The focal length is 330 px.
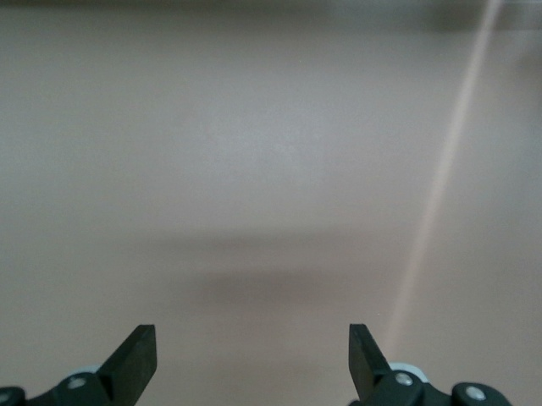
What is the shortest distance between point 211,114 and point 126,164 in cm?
16.1

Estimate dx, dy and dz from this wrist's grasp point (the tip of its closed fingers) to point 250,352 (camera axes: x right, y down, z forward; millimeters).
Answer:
(-30, 190, 402)

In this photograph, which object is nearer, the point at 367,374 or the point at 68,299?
the point at 367,374

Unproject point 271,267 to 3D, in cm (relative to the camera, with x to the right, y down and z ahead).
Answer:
(-0.4, 10.3, 55.7)

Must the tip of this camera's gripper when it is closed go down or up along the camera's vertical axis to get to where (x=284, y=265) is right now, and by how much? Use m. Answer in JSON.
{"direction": "down", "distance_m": 0.037}

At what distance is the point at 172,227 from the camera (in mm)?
545

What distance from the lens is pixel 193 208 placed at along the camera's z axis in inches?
21.44

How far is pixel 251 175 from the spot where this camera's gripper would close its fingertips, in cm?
39.8

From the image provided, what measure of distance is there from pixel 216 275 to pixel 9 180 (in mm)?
369

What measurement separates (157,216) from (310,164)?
267 millimetres

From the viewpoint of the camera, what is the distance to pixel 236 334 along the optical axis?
56.3 centimetres

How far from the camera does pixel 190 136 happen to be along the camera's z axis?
1.757 ft

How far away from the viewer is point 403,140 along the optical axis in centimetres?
55.0

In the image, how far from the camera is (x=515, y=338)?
584mm

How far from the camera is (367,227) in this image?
559mm

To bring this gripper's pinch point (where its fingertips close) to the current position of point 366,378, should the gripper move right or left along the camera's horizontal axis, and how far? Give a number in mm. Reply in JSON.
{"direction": "right", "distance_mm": 45}

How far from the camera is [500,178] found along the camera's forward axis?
0.562m

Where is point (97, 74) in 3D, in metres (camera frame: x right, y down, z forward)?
(-0.282, -0.212, 0.522)

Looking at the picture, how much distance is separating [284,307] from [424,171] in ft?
1.092

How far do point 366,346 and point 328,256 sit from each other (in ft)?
1.436

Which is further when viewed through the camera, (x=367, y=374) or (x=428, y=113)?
(x=428, y=113)

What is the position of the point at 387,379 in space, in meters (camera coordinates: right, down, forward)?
(0.037, 0.056, 0.106)

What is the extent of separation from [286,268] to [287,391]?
0.220m

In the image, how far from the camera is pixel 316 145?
1.788ft
